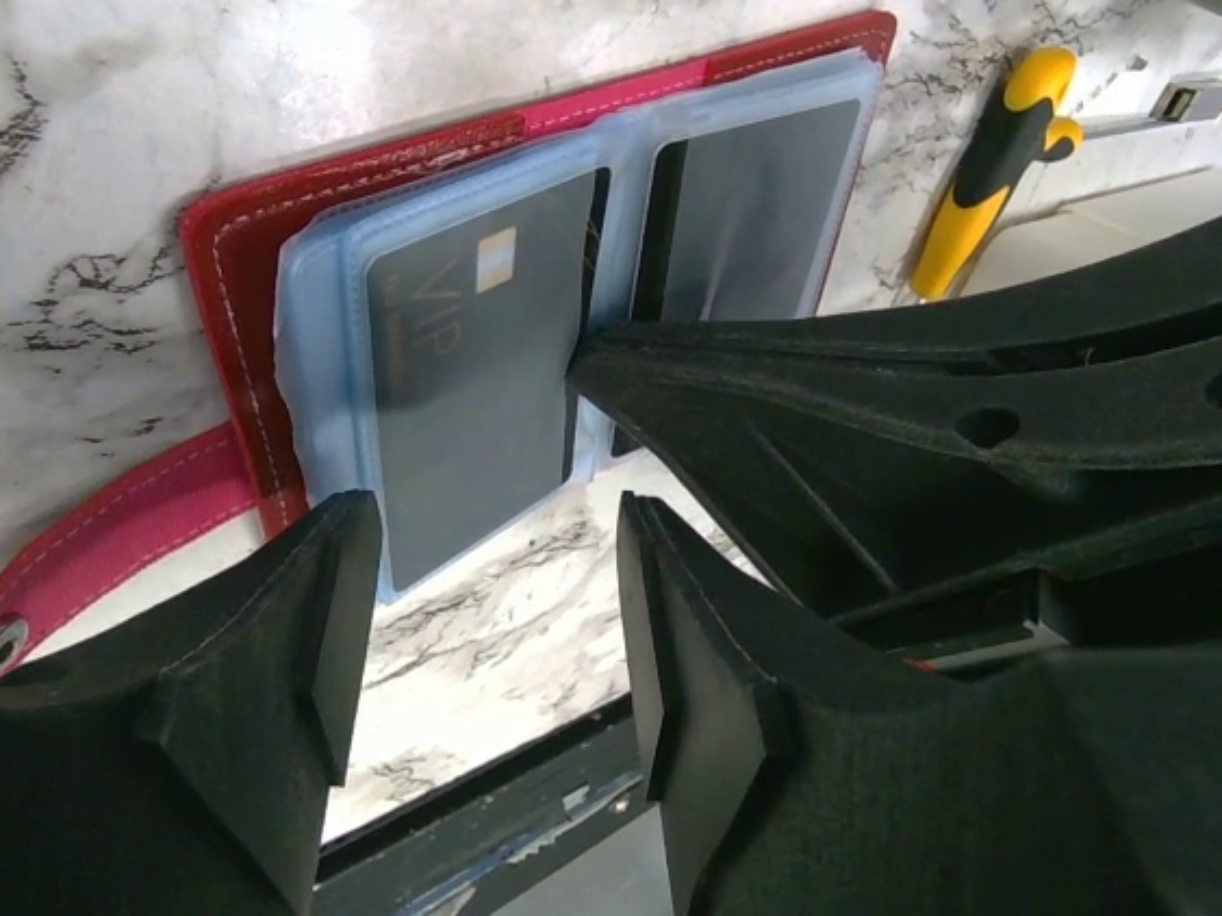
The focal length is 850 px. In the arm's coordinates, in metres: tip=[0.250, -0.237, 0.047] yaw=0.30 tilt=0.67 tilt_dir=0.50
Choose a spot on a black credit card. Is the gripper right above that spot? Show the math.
Black credit card: at (476, 307)
Where the gripper would land: (426, 442)
Gap right in the picture ≈ 0.013 m
Gap up in the picture ≈ 0.025 m
Picture right, in the arm's axes = (cos(yaw), sin(yaw)) = (cos(0.30), sin(0.30)) = (0.955, 0.296)
Picture up, in the arm's axes = (-sin(yaw), cos(yaw)) = (-0.296, 0.955)
Move = gap right * picture right + gap up * picture up = 0.013 * (0.955, 0.296) + 0.025 * (-0.296, 0.955) = (0.005, 0.028) m
New position = tip + move = (0.250, -0.237) + (0.005, 0.028) = (0.255, -0.209) m
Distance to move = sqrt(0.005^2 + 0.028^2) = 0.028 m
Lined up (within 0.02 m)? 0.028 >= 0.02, so no
